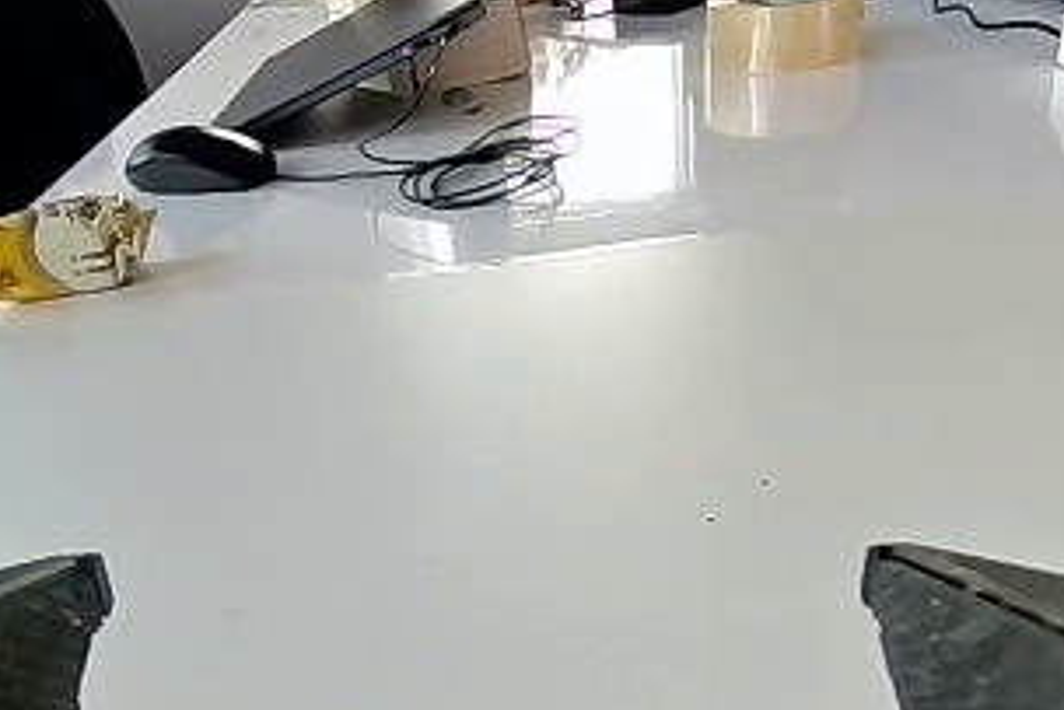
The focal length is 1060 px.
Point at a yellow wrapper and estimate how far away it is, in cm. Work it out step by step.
Location: (54, 250)
Edge pixels: (42, 207), (59, 300)
Size in pixels = √((59 − 42)² + (300 − 207)²) = 95 px
True size ≈ 4.6 cm
Depth = focal length × true size ÷ size in pixels = 1060 × 4.6 ÷ 95 = 51.3 cm
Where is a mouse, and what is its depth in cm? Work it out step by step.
Location: (187, 159)
Edge pixels: (127, 160), (274, 160)
Size in pixels = 274 − 127 = 147 px
True size ≈ 9.6 cm
Depth = focal length × true size ÷ size in pixels = 1060 × 9.6 ÷ 147 = 69.2 cm
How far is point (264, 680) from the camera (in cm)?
28.6
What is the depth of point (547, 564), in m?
0.31
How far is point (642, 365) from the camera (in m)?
0.41
